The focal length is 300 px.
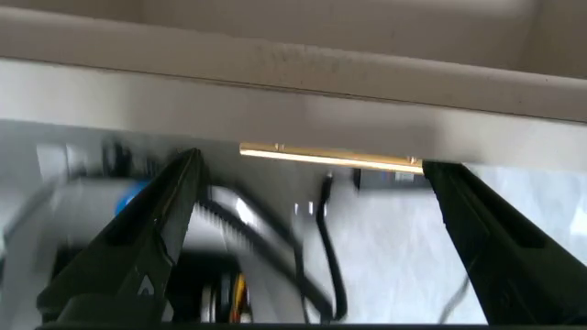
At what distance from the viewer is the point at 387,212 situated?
0.737 meters

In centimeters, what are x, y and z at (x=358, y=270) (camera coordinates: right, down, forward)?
(17.7, 28.8, 80.2)

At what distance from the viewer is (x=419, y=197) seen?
0.724 meters

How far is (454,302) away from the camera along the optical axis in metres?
0.859

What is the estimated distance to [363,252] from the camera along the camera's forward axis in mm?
781

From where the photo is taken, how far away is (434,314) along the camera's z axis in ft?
2.868

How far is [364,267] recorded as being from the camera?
799 millimetres

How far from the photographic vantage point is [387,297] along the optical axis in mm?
841

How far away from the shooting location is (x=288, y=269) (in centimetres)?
50.5

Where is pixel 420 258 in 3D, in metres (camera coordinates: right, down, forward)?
(0.342, 0.254, 0.794)

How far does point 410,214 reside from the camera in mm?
740
